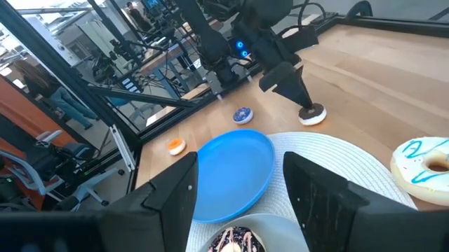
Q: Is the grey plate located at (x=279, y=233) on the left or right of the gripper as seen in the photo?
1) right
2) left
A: 1)
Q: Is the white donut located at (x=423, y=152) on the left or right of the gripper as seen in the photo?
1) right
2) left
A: 1)
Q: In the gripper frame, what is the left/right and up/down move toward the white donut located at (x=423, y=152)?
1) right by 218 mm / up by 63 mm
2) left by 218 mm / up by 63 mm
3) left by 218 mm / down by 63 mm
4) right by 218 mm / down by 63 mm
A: 4)
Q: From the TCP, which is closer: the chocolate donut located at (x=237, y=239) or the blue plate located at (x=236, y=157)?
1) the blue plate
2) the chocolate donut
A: 2)
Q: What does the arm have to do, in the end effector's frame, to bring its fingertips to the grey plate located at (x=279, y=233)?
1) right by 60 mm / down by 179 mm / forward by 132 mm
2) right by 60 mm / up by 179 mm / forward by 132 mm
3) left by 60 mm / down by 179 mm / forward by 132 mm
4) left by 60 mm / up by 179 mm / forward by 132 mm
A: 1)
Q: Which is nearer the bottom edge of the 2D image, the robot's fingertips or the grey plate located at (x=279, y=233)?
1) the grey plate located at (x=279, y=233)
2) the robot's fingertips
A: 1)
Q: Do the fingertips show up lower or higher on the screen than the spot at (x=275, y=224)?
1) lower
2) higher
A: 2)
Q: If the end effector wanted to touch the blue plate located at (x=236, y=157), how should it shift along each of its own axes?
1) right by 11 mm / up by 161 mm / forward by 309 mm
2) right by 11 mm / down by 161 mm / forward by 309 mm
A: 2)
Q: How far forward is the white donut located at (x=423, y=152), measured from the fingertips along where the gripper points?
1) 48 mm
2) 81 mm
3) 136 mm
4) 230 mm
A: 3)
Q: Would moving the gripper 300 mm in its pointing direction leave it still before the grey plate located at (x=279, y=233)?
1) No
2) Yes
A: 1)
